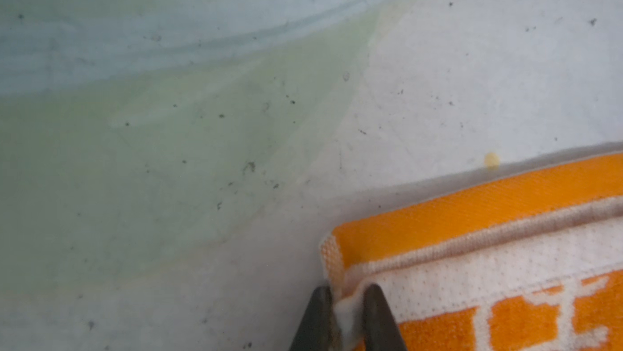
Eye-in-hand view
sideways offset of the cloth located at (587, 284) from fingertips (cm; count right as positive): +8.5
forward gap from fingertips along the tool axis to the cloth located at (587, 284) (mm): 10
